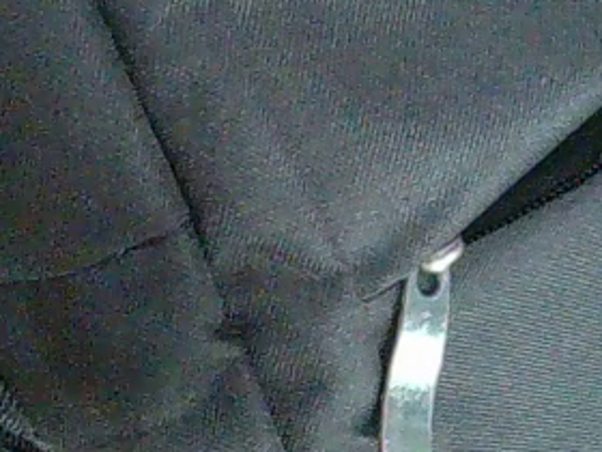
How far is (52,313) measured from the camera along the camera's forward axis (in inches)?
4.51

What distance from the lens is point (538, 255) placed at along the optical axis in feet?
0.462

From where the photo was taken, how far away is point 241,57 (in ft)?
0.367

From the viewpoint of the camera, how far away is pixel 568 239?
145 mm

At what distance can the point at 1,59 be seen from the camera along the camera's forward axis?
10.3 centimetres

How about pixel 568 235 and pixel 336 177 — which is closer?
pixel 336 177

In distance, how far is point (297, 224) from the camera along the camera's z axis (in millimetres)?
118

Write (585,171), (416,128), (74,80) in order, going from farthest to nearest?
1. (585,171)
2. (416,128)
3. (74,80)

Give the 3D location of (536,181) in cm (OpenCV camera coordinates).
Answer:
(3.7, -0.7, 14.4)

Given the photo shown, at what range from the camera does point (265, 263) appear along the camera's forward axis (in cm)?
11.8

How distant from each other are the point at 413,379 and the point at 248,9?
0.189 feet

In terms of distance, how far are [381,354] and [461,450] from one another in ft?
0.083

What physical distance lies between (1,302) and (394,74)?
0.214ft

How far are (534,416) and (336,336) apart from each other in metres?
0.046

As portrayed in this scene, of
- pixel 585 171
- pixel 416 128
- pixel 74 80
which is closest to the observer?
pixel 74 80

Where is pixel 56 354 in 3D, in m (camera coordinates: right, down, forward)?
(-0.035, 0.018, 0.117)

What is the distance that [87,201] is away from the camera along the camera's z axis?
0.354 feet

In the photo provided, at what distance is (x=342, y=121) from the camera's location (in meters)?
0.119

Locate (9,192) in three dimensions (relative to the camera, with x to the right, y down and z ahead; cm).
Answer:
(-3.9, -0.5, 11.0)

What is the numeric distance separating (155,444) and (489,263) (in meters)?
0.057

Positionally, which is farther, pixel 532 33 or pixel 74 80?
pixel 532 33
